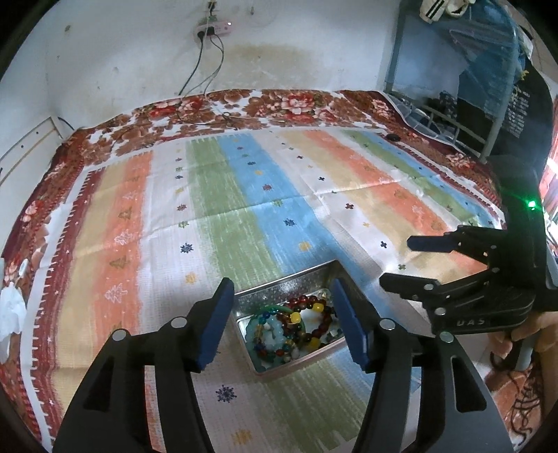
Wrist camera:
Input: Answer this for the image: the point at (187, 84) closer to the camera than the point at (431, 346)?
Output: no
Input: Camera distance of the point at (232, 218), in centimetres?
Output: 39.8
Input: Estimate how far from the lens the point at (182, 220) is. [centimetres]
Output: 38.3
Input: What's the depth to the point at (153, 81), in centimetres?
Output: 74.8
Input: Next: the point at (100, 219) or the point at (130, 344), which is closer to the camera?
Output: point at (130, 344)
